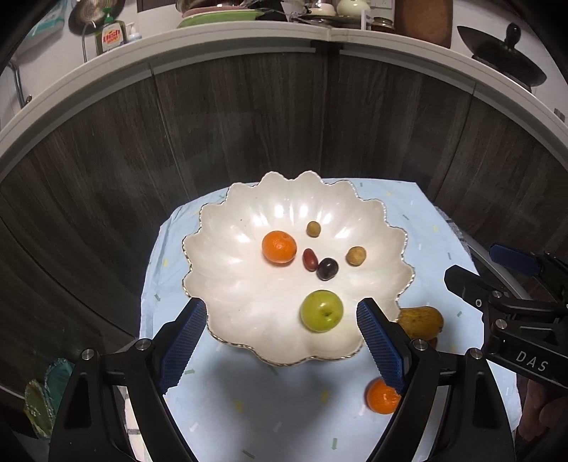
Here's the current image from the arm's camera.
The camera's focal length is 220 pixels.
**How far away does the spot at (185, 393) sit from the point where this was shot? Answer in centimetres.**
19.2 centimetres

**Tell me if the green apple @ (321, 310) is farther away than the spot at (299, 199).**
no

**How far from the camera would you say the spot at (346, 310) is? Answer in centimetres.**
25.6 centimetres

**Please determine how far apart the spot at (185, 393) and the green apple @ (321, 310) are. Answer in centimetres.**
19.0 centimetres

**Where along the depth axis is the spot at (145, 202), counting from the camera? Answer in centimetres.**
38.1 centimetres

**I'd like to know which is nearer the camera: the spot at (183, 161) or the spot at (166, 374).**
the spot at (166, 374)

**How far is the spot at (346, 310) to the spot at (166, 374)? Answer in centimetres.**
23.3 centimetres

